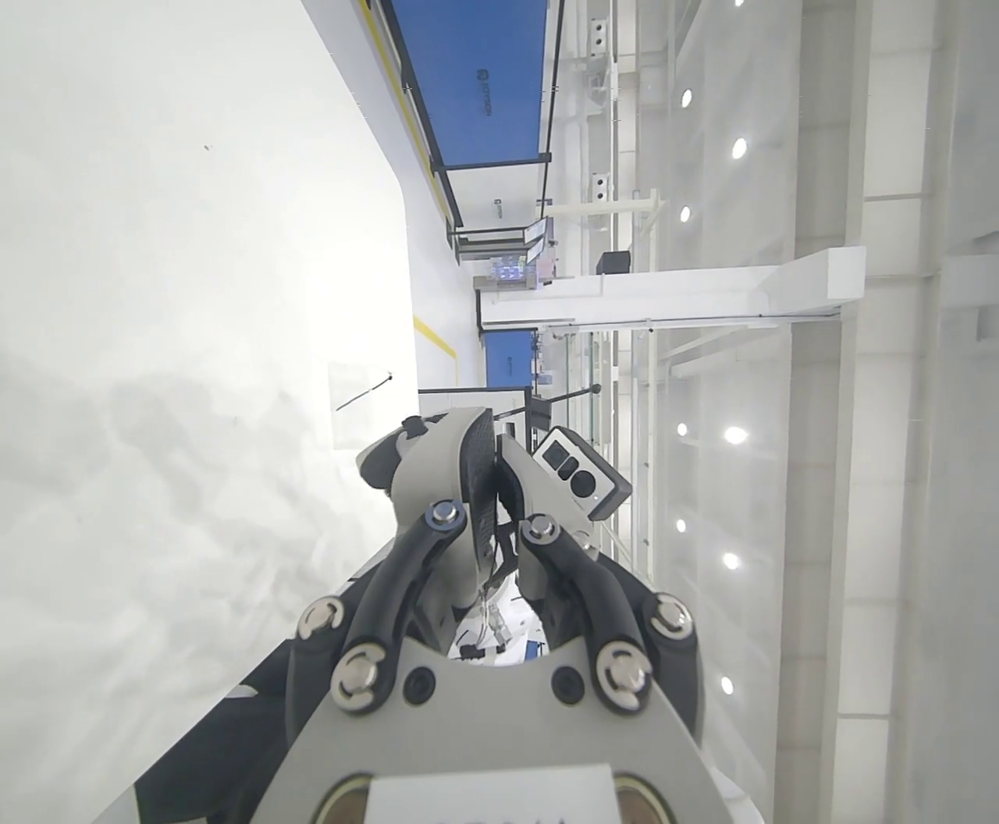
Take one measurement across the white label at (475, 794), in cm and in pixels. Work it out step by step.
Real size ≈ 3.3 cm
Edge pixels: (369, 794), (615, 794)
Apparent size = 615 - 369 = 246 px
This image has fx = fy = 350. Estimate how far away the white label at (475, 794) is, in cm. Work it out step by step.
Depth = focal length · real size / apparent size = 350 · 3.3 / 246 = 4.7 cm
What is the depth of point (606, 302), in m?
3.16
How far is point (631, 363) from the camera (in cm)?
470.0
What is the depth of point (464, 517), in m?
0.09
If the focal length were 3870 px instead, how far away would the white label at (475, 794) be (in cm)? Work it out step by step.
Depth = focal length · real size / apparent size = 3870 · 3.3 / 246 = 51.9 cm
